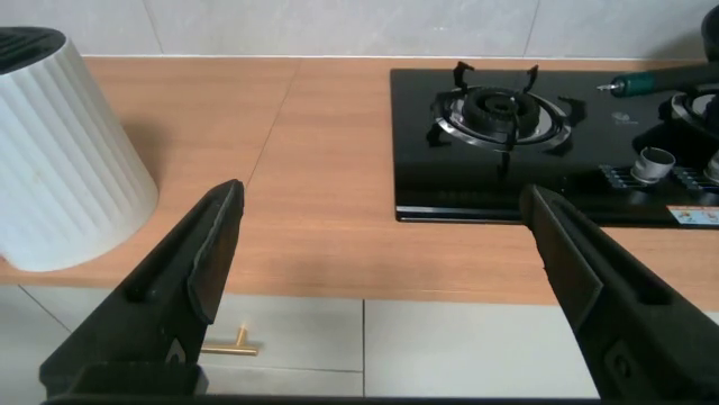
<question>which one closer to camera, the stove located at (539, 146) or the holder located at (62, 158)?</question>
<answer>the holder</answer>
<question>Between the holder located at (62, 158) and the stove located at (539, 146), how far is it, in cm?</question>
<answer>approximately 54.6 cm</answer>
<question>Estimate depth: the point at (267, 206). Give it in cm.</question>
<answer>approximately 41.8 cm</answer>
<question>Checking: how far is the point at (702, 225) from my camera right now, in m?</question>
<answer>approximately 0.400 m</answer>
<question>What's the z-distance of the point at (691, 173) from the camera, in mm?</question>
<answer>approximately 457 mm</answer>
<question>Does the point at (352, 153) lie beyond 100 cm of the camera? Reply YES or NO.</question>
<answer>NO</answer>
